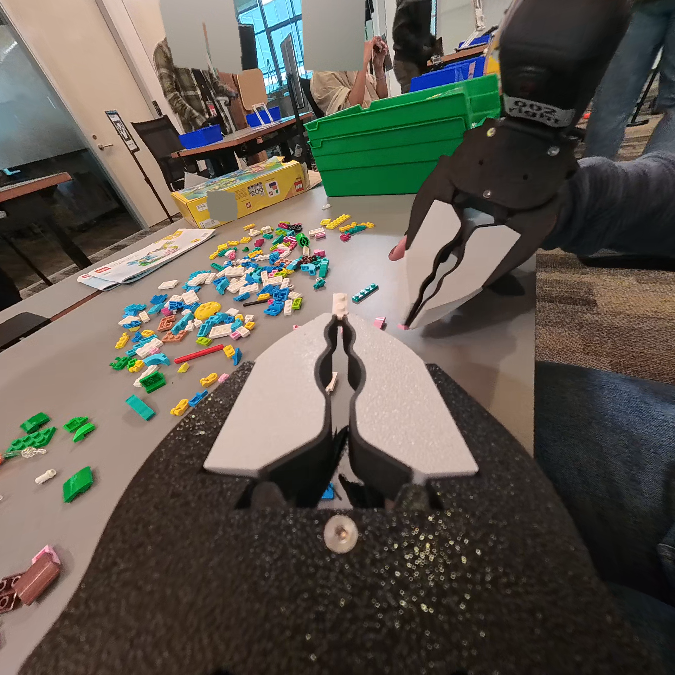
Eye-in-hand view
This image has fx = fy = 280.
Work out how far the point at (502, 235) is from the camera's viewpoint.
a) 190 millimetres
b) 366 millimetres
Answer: a) 190 millimetres
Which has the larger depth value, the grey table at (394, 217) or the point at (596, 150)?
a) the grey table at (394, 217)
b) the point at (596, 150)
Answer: b) the point at (596, 150)
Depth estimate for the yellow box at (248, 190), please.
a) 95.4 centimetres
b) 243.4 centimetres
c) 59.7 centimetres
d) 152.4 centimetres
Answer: c) 59.7 centimetres
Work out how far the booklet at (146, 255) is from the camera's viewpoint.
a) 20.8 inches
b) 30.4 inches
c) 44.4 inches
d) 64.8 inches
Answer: a) 20.8 inches
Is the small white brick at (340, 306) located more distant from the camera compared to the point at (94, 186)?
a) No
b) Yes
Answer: a) No
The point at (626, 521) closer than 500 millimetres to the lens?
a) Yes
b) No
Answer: a) Yes
